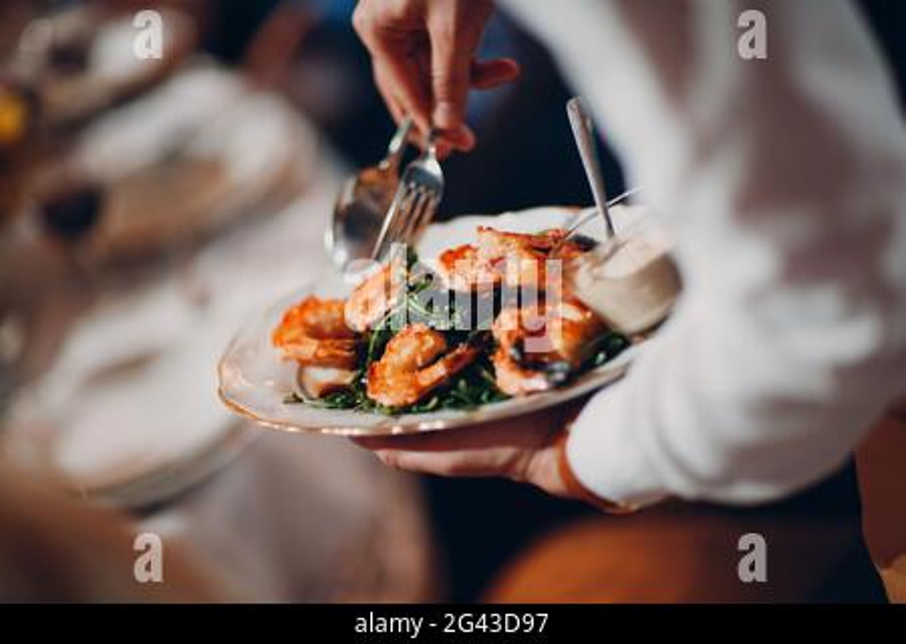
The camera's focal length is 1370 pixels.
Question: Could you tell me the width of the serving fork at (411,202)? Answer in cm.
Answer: 2.7 cm

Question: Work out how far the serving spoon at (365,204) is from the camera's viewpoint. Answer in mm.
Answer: 856 mm

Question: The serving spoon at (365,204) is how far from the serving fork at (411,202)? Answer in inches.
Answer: 1.7 in

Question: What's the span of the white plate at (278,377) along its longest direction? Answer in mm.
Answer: 254 mm

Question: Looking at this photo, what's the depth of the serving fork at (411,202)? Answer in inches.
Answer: 32.5 in

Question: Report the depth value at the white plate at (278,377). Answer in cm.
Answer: 78.7 cm

